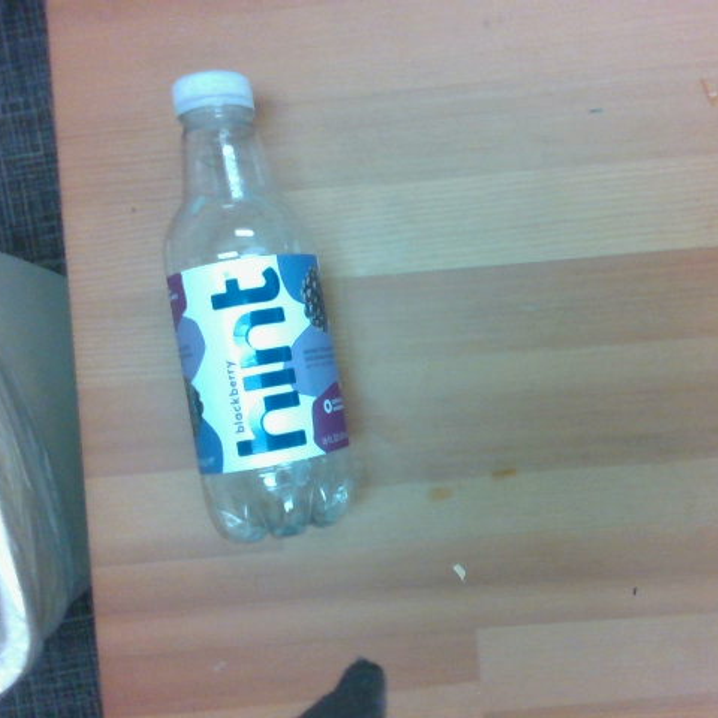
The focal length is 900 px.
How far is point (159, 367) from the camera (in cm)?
42.9
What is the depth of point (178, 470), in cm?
42.8
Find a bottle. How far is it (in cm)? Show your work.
Position in the image: (252, 322)
Endpoints: (208, 72), (288, 534)
Span in pixels = sqrt((288 - 208)**2 + (534 - 72)**2) = 469 px
Actual span ~ 19.6 cm
Depth = focal length * actual span / span in pixels = 900 * 19.6 / 469 = 37.6 cm
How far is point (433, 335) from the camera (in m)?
0.425
